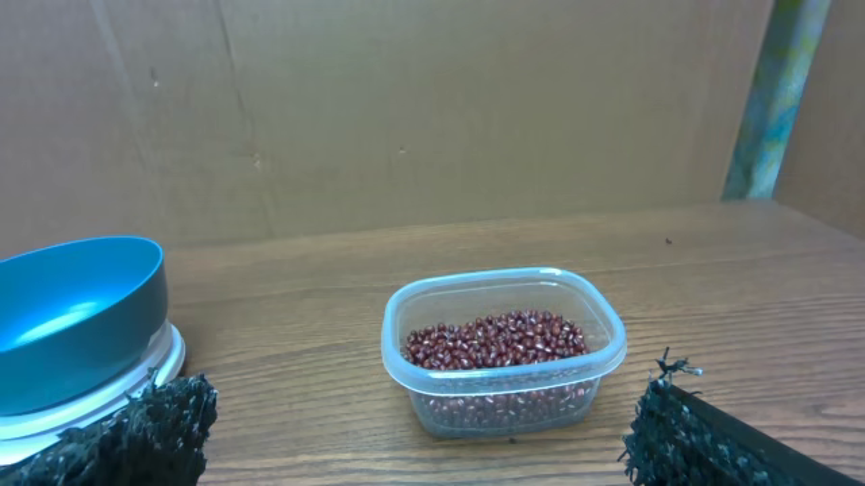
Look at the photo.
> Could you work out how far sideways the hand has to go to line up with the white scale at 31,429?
26.3 cm to the left or so.
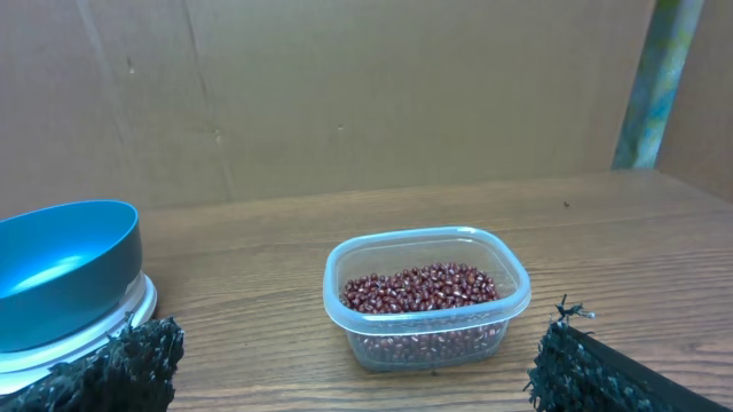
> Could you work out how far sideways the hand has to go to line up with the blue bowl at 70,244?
31.2 cm to the left or so.
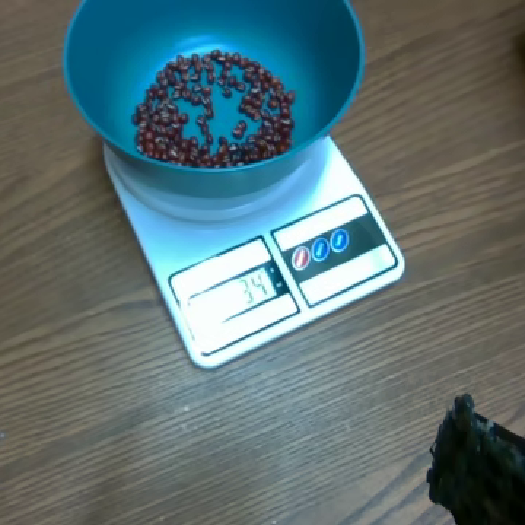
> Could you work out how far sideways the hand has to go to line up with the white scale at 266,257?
3.0 cm to the right or so.
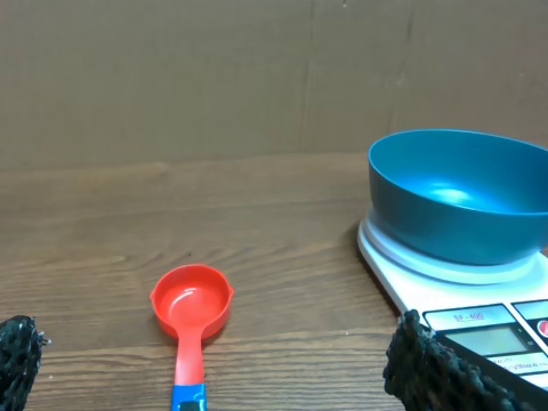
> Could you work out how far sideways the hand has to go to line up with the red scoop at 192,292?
2.4 cm to the left or so.
